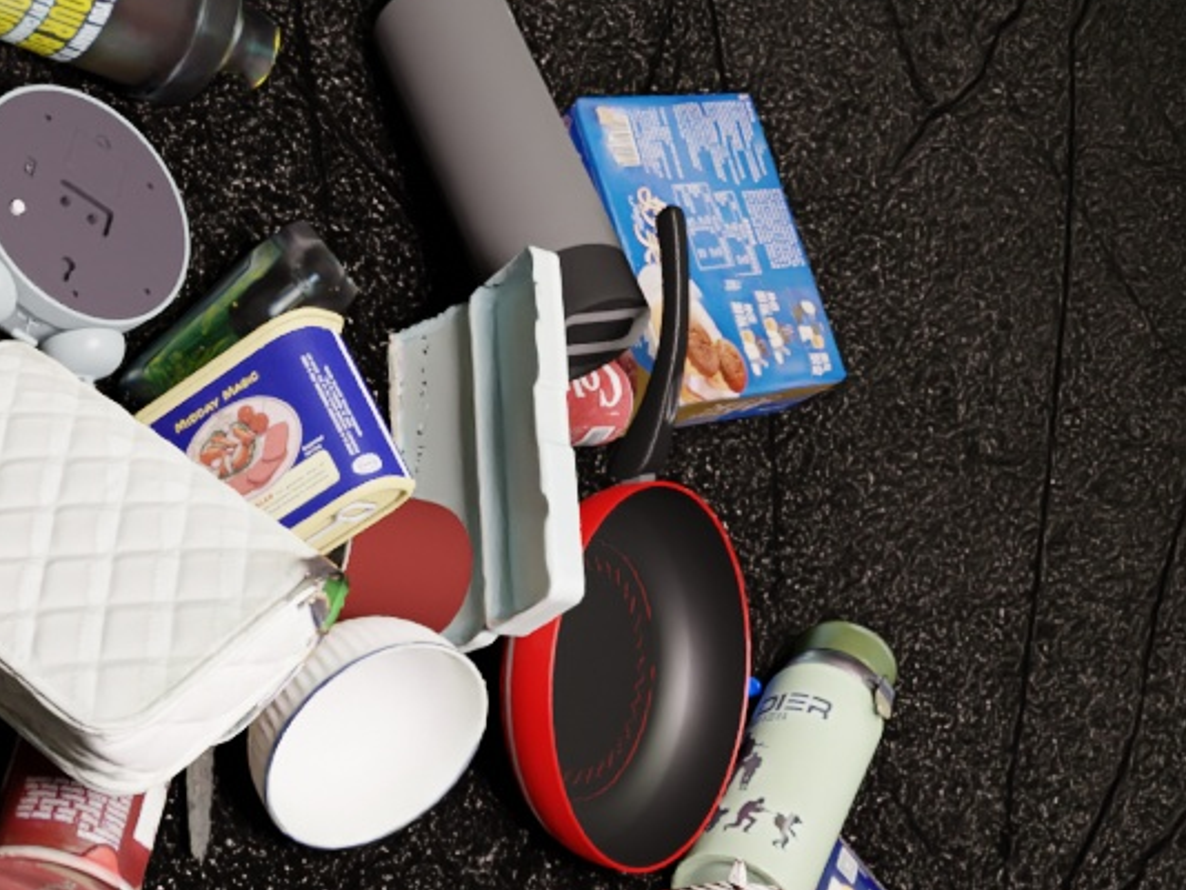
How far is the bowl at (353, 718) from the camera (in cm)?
96.7
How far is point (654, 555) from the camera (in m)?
1.07
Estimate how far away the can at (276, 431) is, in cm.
95.3
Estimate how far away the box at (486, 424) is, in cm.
106.1
